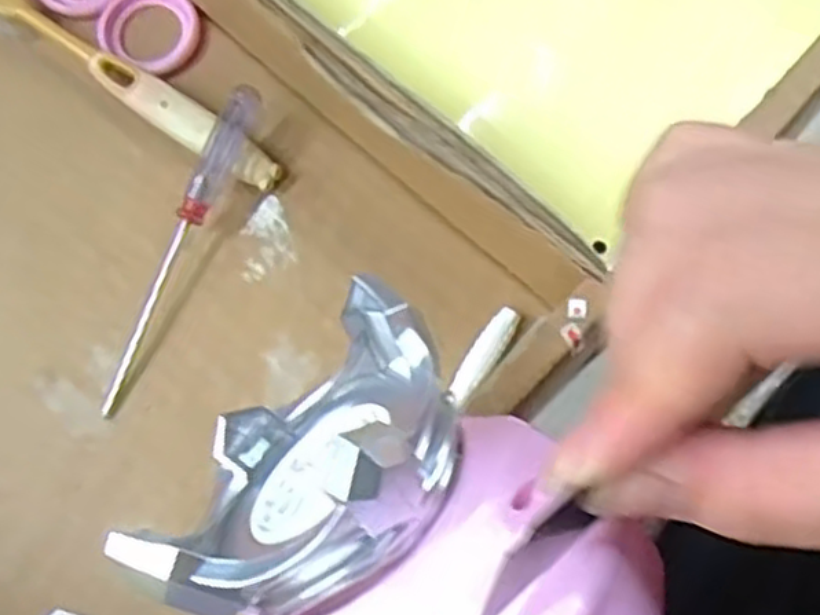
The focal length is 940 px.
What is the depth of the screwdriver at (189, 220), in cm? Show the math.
Edges: (251, 88), (108, 418)
True size parallel to the image plane ~ 12.5 cm
Apparent size = sqrt((251 - 108)**2 + (418 - 88)**2) = 360 px
Depth = focal length * true size / apparent size = 940 * 12.5 / 360 = 32.6 cm
